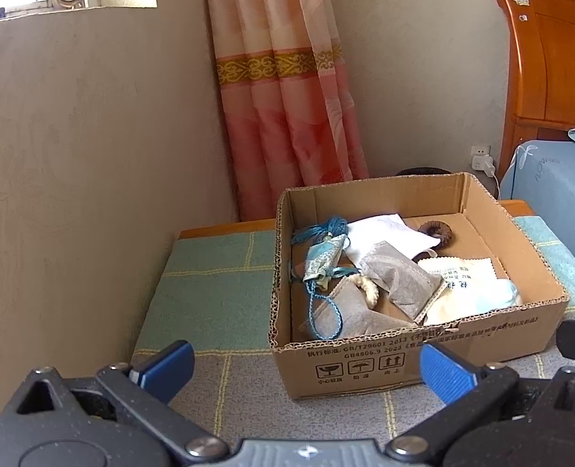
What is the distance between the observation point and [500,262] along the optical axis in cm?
34.4

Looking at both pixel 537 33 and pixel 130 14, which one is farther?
pixel 537 33

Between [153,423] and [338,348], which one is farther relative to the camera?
[338,348]

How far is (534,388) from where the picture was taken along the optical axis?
74 mm

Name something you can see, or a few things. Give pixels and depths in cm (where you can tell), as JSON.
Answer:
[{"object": "blue tasselled sachet", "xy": [326, 256], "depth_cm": 35.3}, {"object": "cream scrunchie", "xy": [368, 289], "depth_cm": 33.0}, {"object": "brown scrunchie", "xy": [436, 230]}, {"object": "open cardboard box", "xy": [410, 359], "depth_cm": 24.3}, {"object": "printed wipe", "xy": [457, 275], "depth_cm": 33.1}, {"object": "white cloth", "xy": [387, 233]}]

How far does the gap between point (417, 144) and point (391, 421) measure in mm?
1156

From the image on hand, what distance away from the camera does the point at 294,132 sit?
31.93 inches

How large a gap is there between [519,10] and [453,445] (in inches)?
51.16

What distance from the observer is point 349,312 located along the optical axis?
0.29 meters

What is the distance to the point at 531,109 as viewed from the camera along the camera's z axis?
0.90 meters

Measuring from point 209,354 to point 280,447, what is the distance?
0.29m

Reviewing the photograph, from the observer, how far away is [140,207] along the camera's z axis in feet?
1.39

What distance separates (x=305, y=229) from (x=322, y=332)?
7.21 inches

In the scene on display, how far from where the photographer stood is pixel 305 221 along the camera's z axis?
45.4 cm

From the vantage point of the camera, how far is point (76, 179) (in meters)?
0.30

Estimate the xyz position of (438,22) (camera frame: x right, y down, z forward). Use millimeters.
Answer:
(500, -739, 955)

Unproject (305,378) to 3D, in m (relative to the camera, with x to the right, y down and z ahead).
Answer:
(0.013, 0.111, 0.252)

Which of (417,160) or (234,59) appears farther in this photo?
(417,160)
